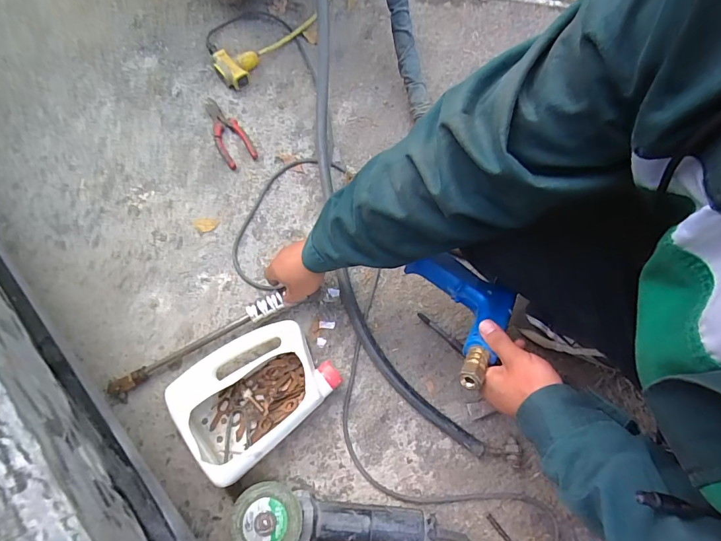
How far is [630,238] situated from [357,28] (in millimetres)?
795

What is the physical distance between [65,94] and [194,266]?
1.680ft

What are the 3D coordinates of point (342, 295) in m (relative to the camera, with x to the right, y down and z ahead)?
(-0.032, 0.045, 0.720)

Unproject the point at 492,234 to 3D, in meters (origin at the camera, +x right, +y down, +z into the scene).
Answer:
(0.132, -0.036, 0.404)

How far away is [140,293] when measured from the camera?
730 millimetres

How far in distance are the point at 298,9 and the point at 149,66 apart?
0.36 meters

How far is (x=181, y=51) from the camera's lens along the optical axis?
89.7 cm

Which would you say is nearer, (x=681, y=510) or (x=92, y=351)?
(x=681, y=510)

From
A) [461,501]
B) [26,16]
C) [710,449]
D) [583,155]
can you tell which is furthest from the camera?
[26,16]

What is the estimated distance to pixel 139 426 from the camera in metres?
0.67

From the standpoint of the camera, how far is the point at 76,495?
9.93 inches

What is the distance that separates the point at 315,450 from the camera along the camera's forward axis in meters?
0.65

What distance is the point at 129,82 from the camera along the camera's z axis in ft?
2.88

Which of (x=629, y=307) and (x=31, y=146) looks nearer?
(x=629, y=307)

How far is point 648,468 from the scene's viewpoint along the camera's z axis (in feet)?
1.03

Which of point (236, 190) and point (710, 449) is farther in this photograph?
point (236, 190)

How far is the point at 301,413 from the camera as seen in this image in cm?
60.2

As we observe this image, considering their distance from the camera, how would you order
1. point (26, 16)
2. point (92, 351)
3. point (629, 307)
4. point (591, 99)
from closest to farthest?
point (591, 99), point (629, 307), point (92, 351), point (26, 16)

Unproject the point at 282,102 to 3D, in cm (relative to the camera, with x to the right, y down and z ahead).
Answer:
(-16.6, -35.9, 86.0)

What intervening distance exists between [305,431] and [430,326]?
0.27m

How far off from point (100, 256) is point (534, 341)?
0.80m

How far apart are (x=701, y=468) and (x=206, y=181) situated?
0.81 meters

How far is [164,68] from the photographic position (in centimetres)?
88.7
